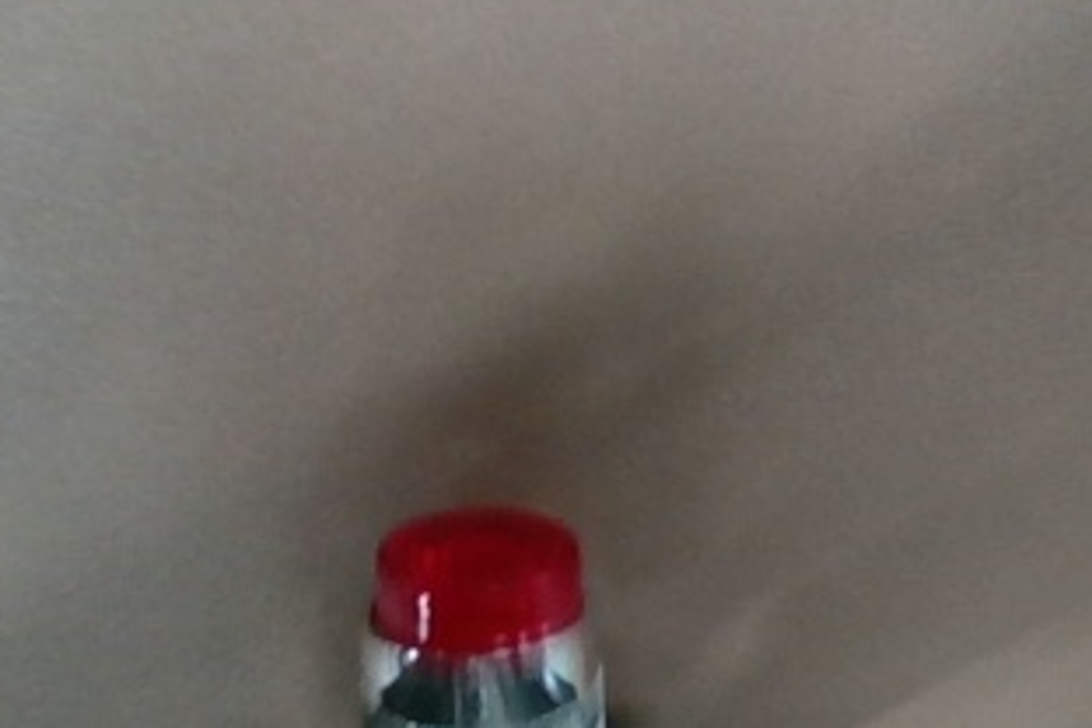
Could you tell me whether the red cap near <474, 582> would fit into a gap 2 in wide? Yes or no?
Yes.
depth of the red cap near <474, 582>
~145 mm.
